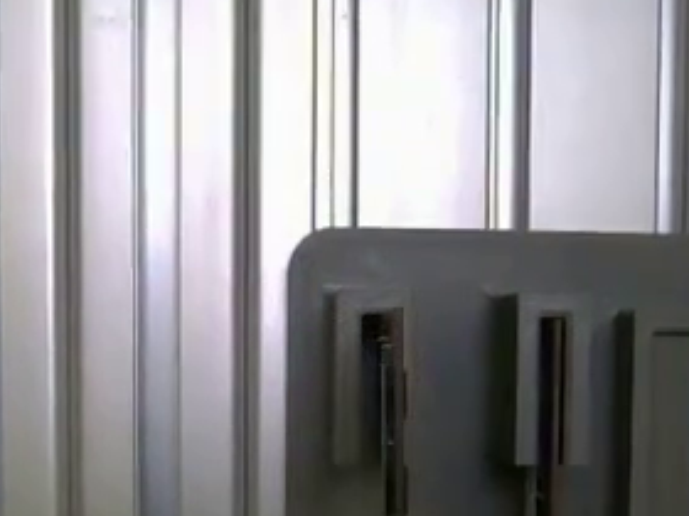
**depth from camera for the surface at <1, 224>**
0.215 metres

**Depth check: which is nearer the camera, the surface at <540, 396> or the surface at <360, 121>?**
The surface at <540, 396>

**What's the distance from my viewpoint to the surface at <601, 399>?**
0.211 metres

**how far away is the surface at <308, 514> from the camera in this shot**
0.207 metres

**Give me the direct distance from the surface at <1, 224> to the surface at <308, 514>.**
0.093 metres

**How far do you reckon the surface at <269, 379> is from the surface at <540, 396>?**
0.060 metres

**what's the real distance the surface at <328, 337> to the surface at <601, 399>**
0.061 metres

